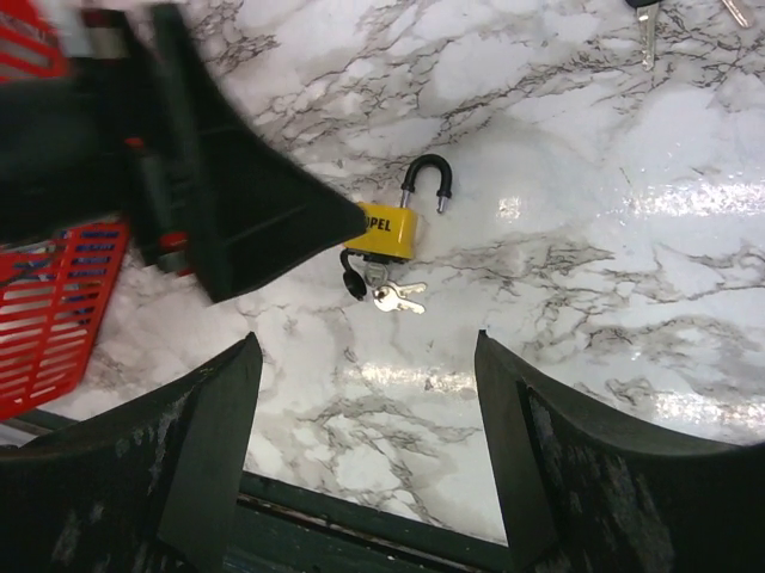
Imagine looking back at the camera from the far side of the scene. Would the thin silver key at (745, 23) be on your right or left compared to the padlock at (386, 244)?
left
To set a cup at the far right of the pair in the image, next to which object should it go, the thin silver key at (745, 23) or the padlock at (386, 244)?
the thin silver key
